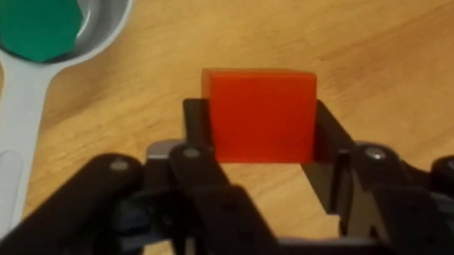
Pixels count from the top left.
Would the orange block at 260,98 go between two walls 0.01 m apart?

no

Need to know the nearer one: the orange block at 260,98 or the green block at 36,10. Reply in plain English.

The orange block, it seems.

